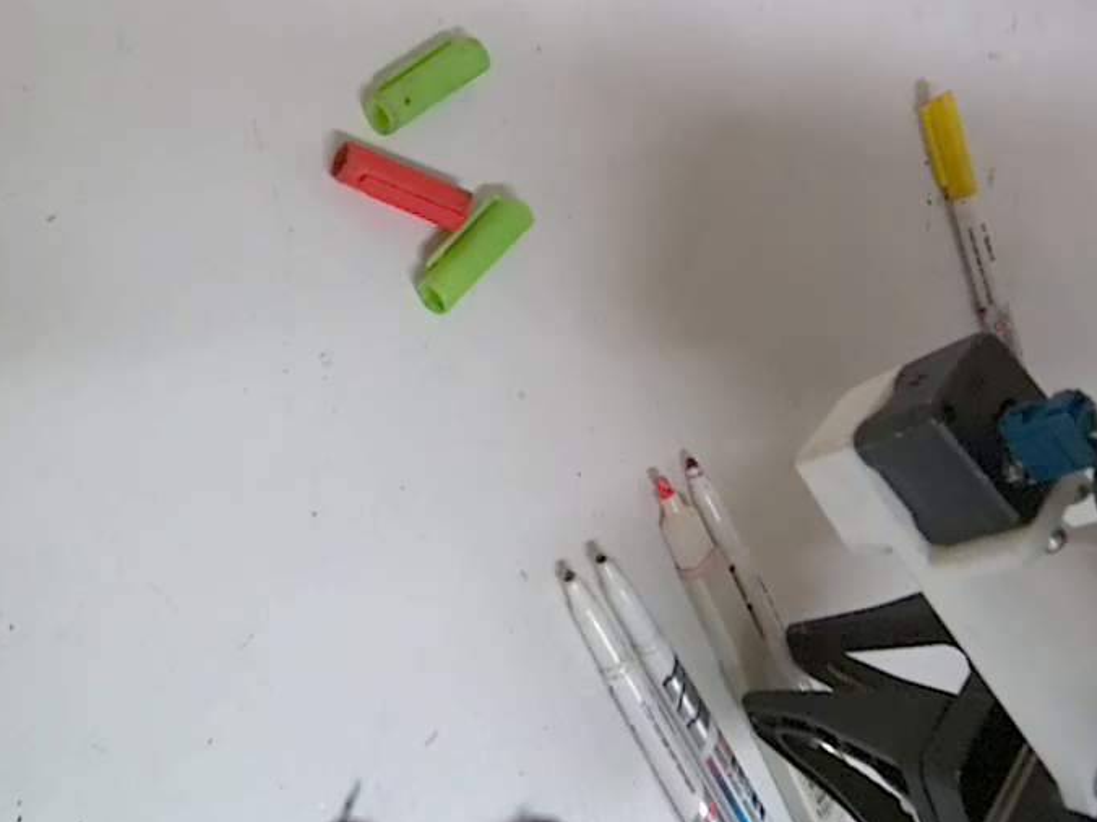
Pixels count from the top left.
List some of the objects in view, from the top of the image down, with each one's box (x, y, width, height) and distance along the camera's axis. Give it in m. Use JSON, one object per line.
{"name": "green marker cap", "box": [365, 36, 125, 99], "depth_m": 0.306}
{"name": "yellow capped marker", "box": [918, 84, 98, 265], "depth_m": 0.434}
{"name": "red marker cap", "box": [331, 141, 141, 88], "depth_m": 0.301}
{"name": "green marker cap", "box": [415, 196, 119, 117], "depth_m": 0.307}

